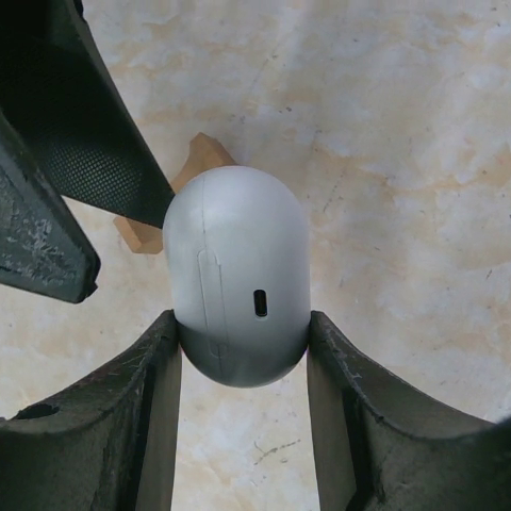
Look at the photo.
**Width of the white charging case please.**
37 millimetres, roughly.

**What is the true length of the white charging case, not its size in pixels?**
Somewhere around 61 millimetres.

